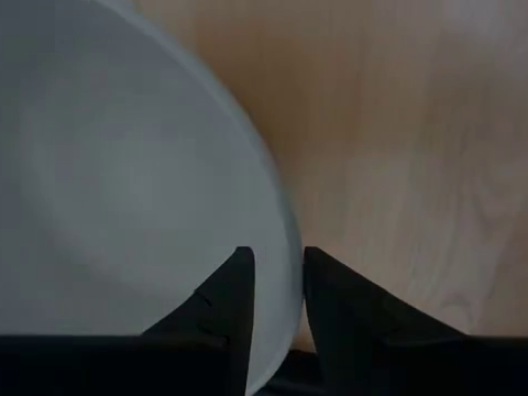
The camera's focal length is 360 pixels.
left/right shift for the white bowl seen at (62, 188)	Left by 10.3 centimeters.
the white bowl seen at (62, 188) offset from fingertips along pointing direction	6.8 centimeters.
